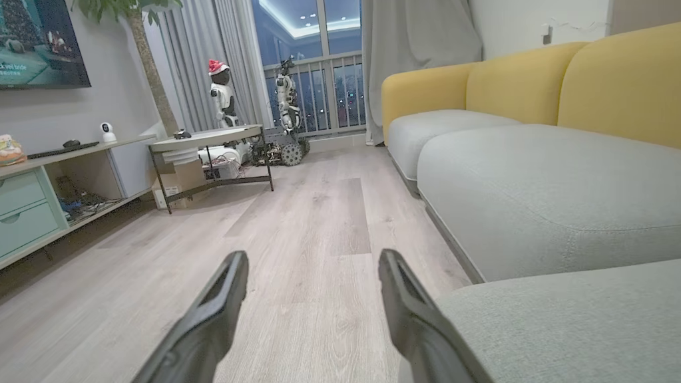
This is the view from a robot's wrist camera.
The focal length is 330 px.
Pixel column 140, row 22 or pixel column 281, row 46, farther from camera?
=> Pixel column 281, row 46
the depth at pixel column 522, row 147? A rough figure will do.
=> 1.1 m
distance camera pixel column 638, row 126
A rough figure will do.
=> 1.1 m
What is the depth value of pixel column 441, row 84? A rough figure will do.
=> 2.7 m
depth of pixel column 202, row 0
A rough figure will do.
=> 3.3 m
